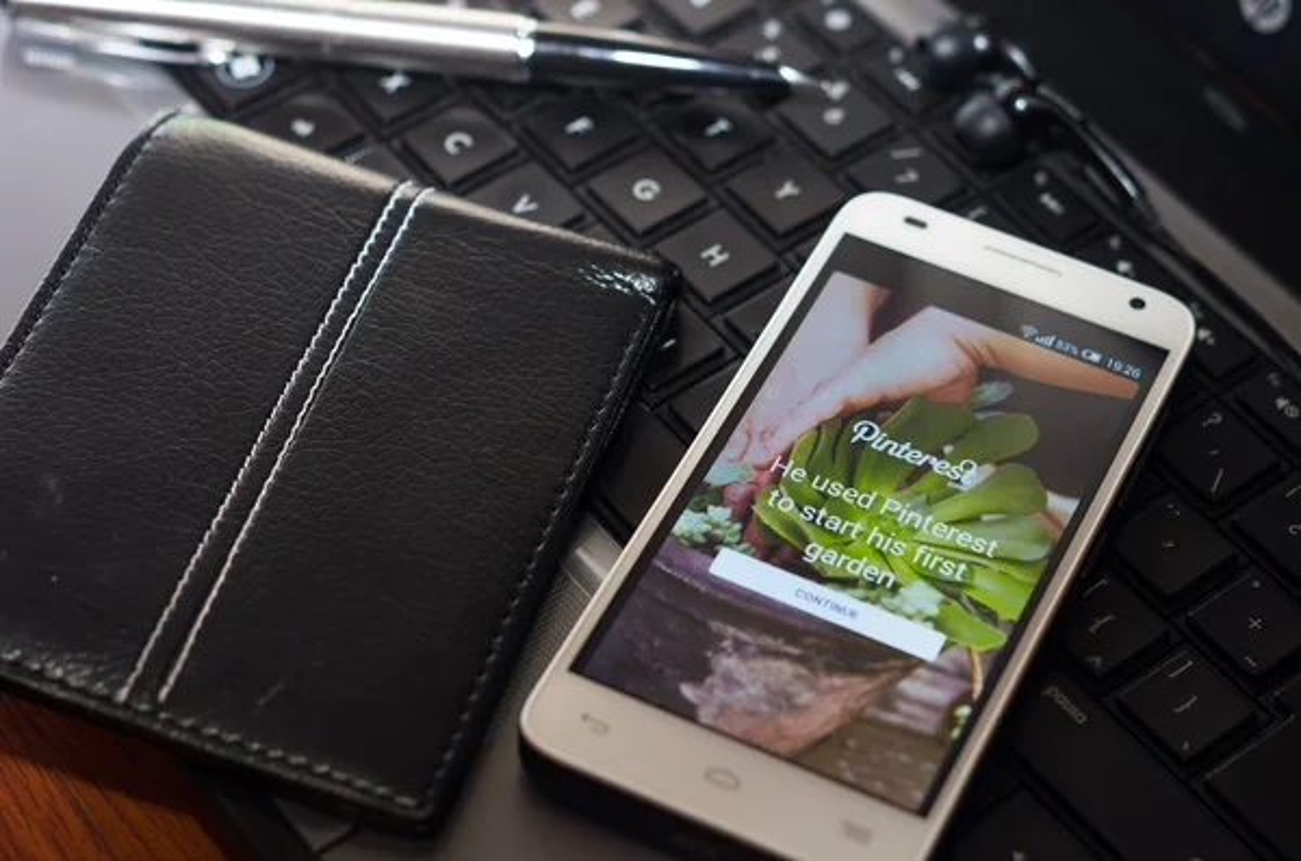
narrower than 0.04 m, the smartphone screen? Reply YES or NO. NO
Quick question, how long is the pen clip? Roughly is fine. My estimate is 0.04 m.
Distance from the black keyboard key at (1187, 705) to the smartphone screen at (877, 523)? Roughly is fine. They're about 0.05 m apart.
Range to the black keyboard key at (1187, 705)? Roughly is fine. The camera is 0.28 m from the black keyboard key at (1187, 705).
